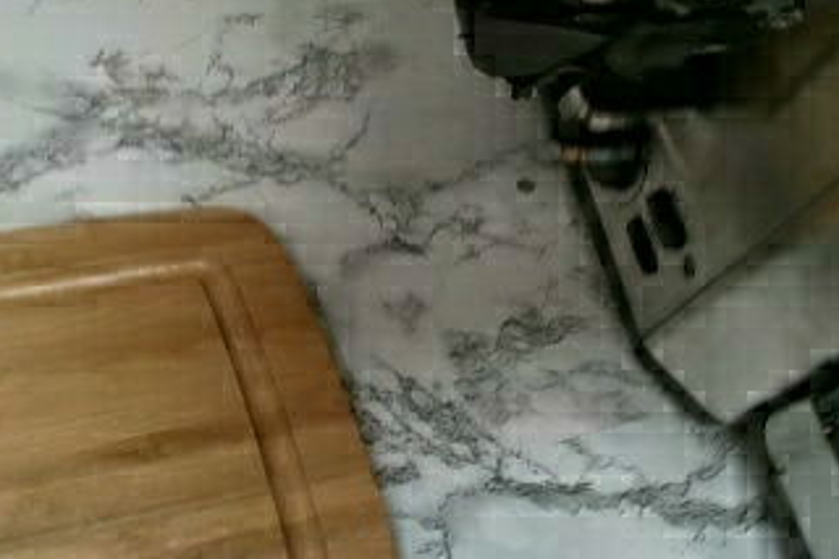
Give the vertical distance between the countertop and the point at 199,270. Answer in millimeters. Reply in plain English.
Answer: It's 18 mm up.
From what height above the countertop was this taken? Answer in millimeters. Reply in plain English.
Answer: The camera is at 235 mm.
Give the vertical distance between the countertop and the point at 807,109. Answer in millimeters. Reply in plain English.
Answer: Its height is 116 mm.
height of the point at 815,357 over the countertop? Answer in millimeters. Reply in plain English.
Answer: It's 74 mm up.
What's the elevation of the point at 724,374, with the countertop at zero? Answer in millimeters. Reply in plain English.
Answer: It's 47 mm up.
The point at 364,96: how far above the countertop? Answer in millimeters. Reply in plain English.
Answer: Its height is 0 mm.
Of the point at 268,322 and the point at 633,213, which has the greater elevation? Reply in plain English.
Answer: The point at 633,213 is higher.
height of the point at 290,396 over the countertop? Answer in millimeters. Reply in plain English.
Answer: It's 18 mm up.
